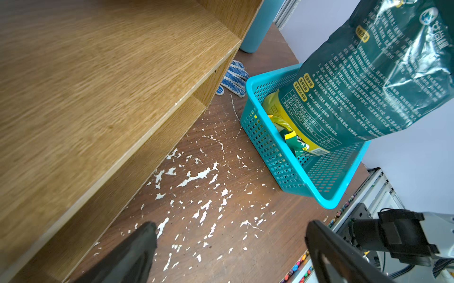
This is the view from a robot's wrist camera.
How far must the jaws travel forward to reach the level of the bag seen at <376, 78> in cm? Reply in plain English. The forward offset of the bag seen at <376, 78> from the gripper's fingertips along the gripper's pointing direction is 20.4 cm.
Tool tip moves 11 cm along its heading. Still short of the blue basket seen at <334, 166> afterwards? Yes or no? yes
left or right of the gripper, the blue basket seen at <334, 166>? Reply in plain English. Relative to my fingers, the blue basket seen at <334, 166> is on my right.
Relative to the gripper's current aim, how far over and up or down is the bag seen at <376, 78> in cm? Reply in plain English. Lining up the fingers on the bag seen at <376, 78> means moving them 23.4 cm right and 5.6 cm up.
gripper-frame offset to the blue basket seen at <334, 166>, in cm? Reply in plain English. The hand-frame displacement from the fingertips to the blue basket seen at <334, 166> is 24.7 cm right, 13.1 cm down and 24.0 cm forward.
